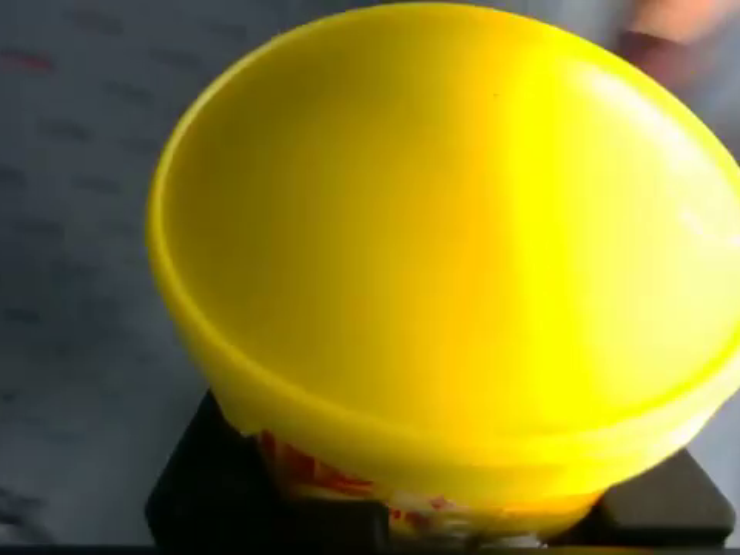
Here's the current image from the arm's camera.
The surface at <2, 413> is at a depth of 8.1 inches.
The range offset of the surface at <113, 284> beyond the surface at <28, 34> is 2.7 inches.
The camera is separated from the surface at <45, 444> by 9.0 inches.
